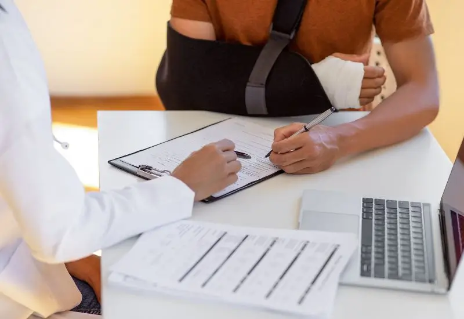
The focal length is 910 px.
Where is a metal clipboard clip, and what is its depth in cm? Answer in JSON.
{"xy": [151, 172], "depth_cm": 146.6}
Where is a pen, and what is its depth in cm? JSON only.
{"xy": [311, 124], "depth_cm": 156.2}
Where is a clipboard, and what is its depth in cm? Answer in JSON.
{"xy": [162, 173], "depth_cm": 146.7}
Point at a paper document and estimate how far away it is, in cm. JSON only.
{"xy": [211, 134], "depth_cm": 164.7}
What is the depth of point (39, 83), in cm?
122.2
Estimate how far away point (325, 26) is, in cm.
175.7
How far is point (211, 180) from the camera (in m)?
1.389
